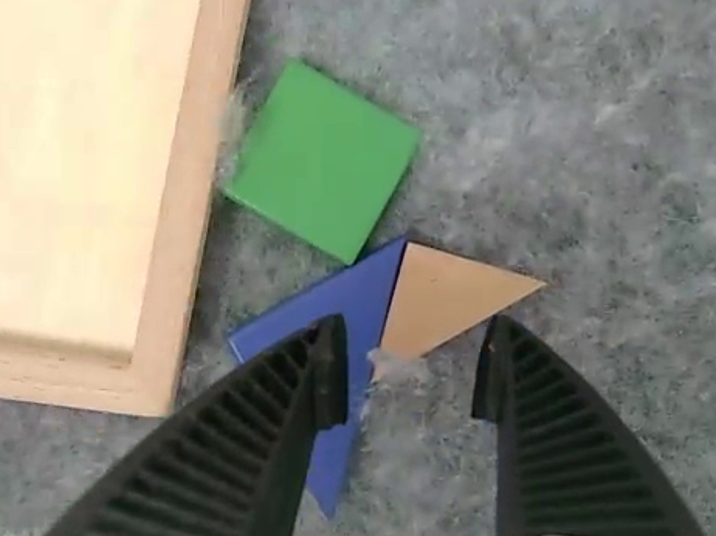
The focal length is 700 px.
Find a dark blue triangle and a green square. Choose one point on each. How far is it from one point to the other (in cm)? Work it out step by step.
Dark blue triangle: pixel (358, 290), depth ≈ 16.2 cm
Green square: pixel (324, 157), depth ≈ 16.3 cm
Offset in the image plane ≈ 3.2 cm
Depth offset = 16.3 - 16.2 = 0.1 cm
Total distance = √(offset in the image plane² + depth offset²) = √(3.2² + 0.1²) = 3.2 cm
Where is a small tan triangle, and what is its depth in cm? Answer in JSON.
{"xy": [448, 293], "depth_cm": 16.6}
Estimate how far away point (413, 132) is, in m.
0.167
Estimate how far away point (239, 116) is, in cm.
16.2
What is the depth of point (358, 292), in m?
0.162
